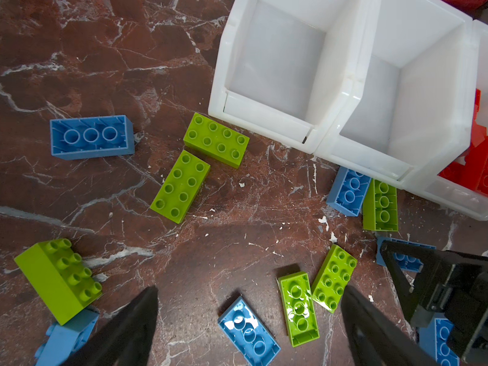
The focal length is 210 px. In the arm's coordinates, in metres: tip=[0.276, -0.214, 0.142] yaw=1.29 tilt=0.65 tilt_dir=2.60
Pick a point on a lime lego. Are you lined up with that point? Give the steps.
Lime lego: pixel (297, 307)
Spot straight below the gripper: (222, 252)
Offset right in the picture ≈ 0.082 m
Offset up in the picture ≈ -0.057 m
Picture right, in the arm's axes = (cos(yaw), sin(yaw)) = (cos(1.29), sin(1.29)) = (0.277, 0.961)
Picture up, in the arm's axes = (-sin(yaw), cos(yaw)) = (-0.961, 0.277)
Move = offset right × picture right + offset up × picture up = 0.082 × (0.277, 0.961) + (-0.057) × (-0.961, 0.277) = (0.077, 0.063) m
Goal = tip + move = (0.276, -0.214) + (0.077, 0.063) = (0.353, -0.151) m
Length of the move = √(0.077² + 0.063²) = 0.099 m
Lined up (within 0.02 m)? 0.099 ≥ 0.02, so no
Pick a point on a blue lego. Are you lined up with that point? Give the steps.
Blue lego: pixel (249, 329)
Spot straight below the gripper: (222, 252)
Offset right in the picture ≈ 0.027 m
Offset up in the picture ≈ -0.072 m
Picture right, in the arm's axes = (cos(yaw), sin(yaw)) = (cos(1.29), sin(1.29)) = (0.277, 0.961)
Picture up, in the arm's axes = (-sin(yaw), cos(yaw)) = (-0.961, 0.277)
Move = offset right × picture right + offset up × picture up = 0.027 × (0.277, 0.961) + (-0.072) × (-0.961, 0.277) = (0.077, 0.006) m
Goal = tip + move = (0.276, -0.214) + (0.077, 0.006) = (0.353, -0.208) m
Length of the move = √(0.077² + 0.006²) = 0.077 m
Lined up (within 0.02 m)? 0.077 ≥ 0.02, so no
